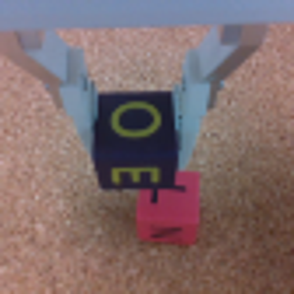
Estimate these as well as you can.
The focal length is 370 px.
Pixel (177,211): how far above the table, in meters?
Its height is 0.035 metres.
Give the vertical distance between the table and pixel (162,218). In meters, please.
Its height is 0.035 metres.
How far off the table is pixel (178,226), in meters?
It's 0.027 metres up.
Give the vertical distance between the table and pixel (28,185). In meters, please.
It's 0.000 metres up.
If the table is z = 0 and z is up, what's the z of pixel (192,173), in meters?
Its height is 0.037 metres.
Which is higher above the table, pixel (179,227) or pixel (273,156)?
It's pixel (179,227).
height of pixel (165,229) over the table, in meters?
Its height is 0.023 metres.
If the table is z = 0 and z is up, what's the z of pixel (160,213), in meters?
Its height is 0.035 metres.
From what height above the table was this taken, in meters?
The camera is at 0.223 metres.
